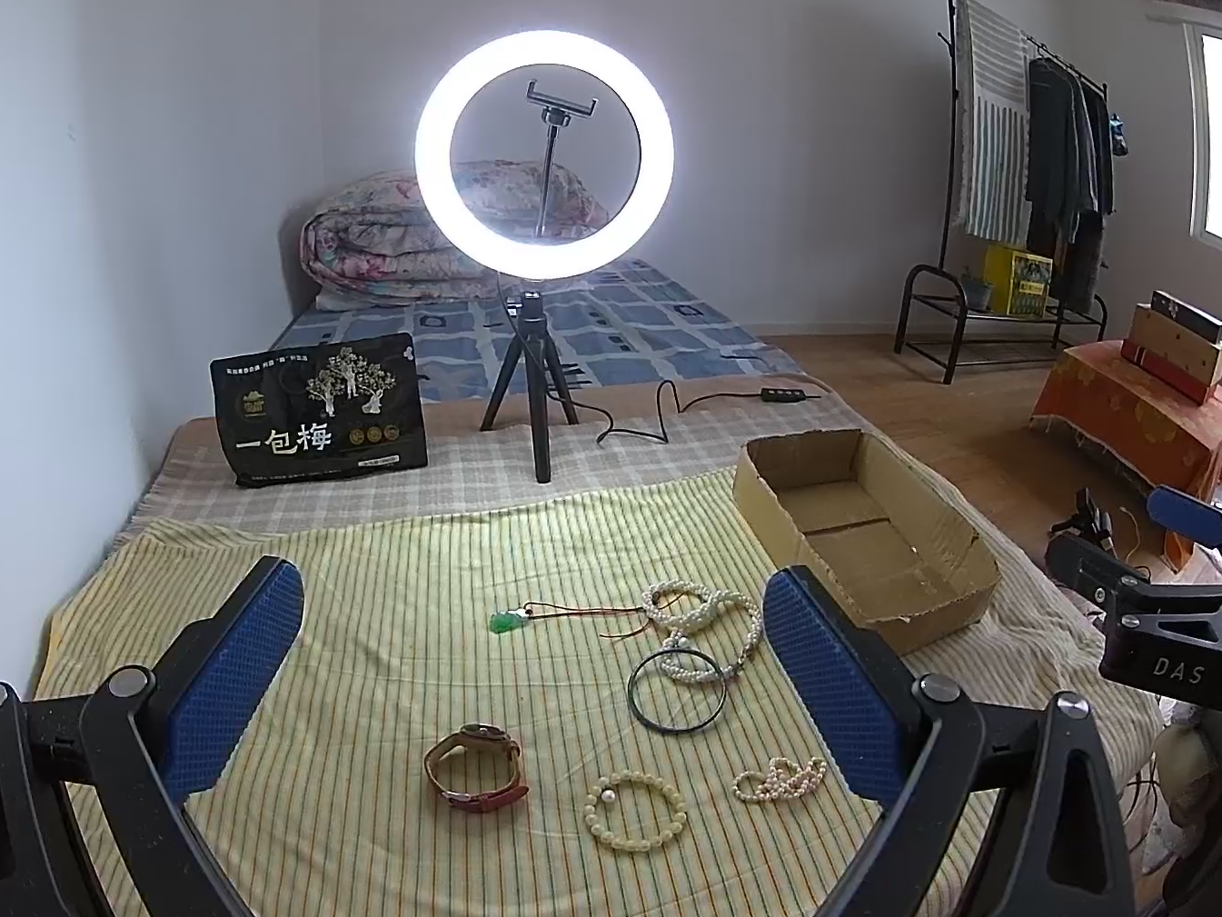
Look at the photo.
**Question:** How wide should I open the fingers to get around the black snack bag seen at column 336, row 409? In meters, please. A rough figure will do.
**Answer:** about 0.14 m

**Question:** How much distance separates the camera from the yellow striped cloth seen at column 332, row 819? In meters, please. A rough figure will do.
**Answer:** about 0.26 m

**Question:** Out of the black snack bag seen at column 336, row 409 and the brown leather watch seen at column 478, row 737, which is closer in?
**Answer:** the brown leather watch

